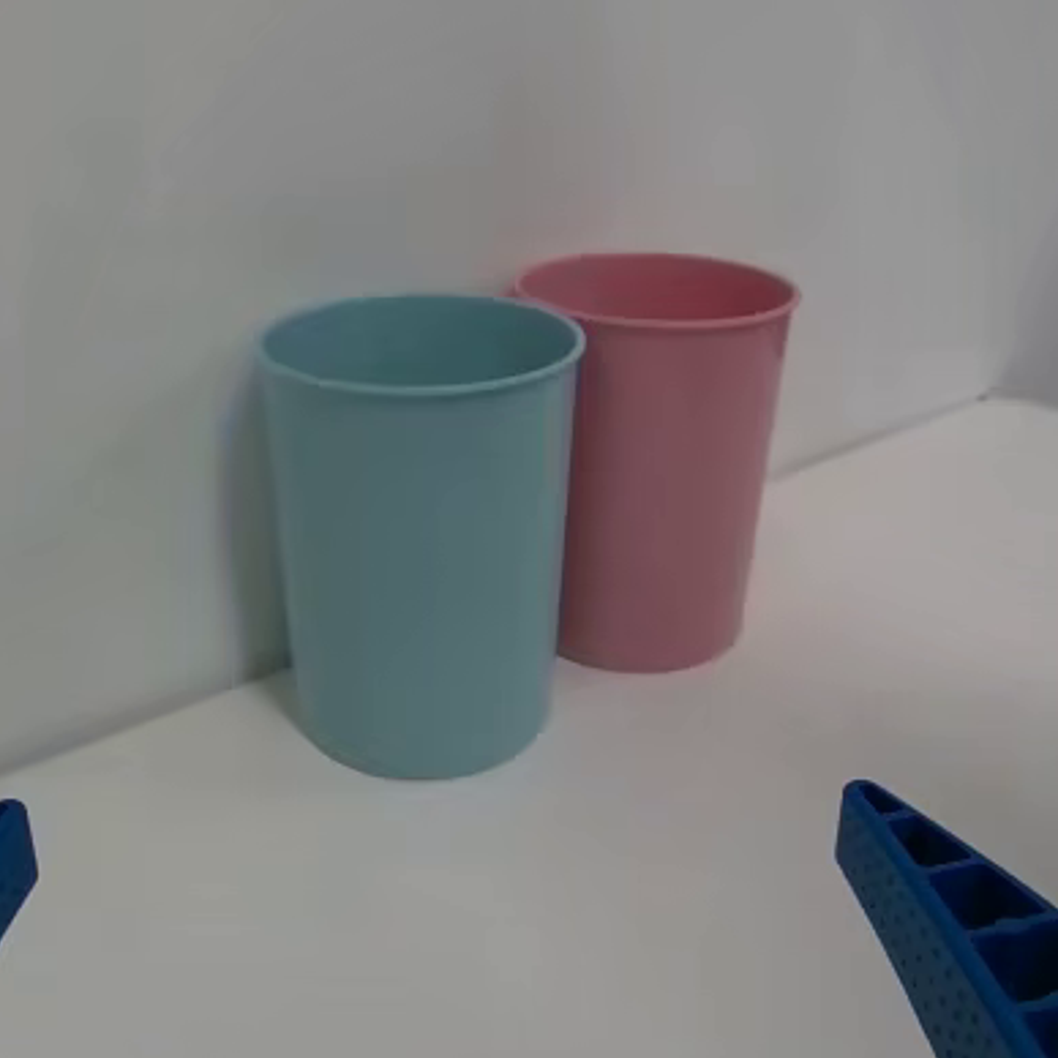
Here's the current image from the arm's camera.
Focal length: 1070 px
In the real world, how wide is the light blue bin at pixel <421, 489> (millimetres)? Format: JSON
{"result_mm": 145}

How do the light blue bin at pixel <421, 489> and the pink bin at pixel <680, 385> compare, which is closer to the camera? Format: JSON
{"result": "light blue bin"}

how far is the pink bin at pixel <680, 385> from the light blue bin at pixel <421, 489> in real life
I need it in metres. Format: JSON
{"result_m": 0.170}

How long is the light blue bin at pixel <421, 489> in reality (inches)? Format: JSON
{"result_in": 10.5}

